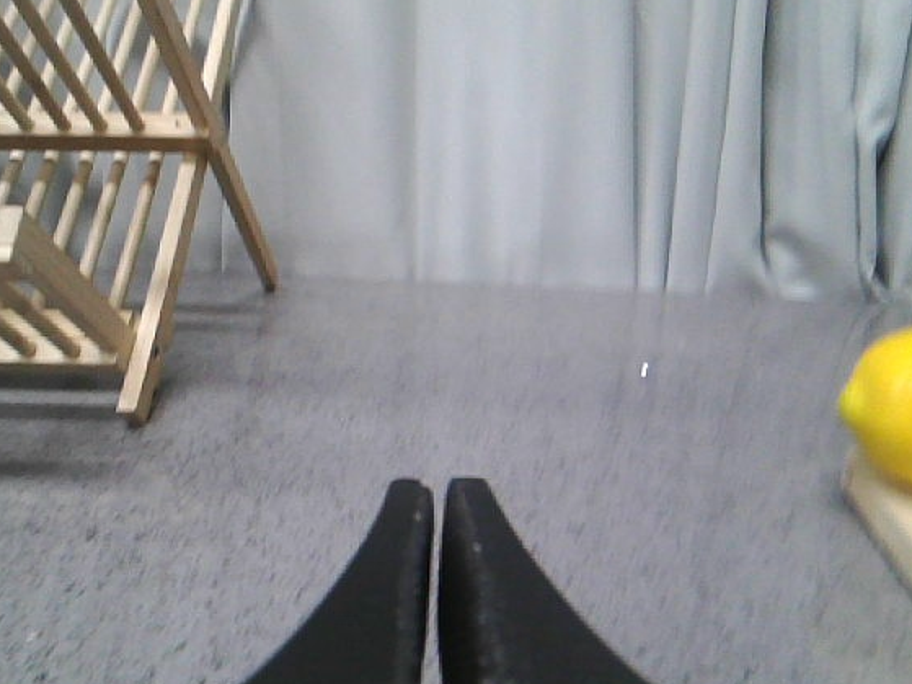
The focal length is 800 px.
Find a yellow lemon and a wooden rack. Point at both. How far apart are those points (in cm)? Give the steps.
Yellow lemon: at (901, 397), depth ≈ 30.2 cm
Wooden rack: at (26, 74), depth ≈ 44.3 cm
Offset across the image ≈ 42.8 cm
Depth offset = 44.3 − 30.2 = 14.1 cm
Total distance = √(offset across the image² + depth offset²) = √(42.8² + 14.1²) = 45.1 cm
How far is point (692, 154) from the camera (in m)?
0.663
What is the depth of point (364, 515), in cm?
34.2
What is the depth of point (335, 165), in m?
0.699
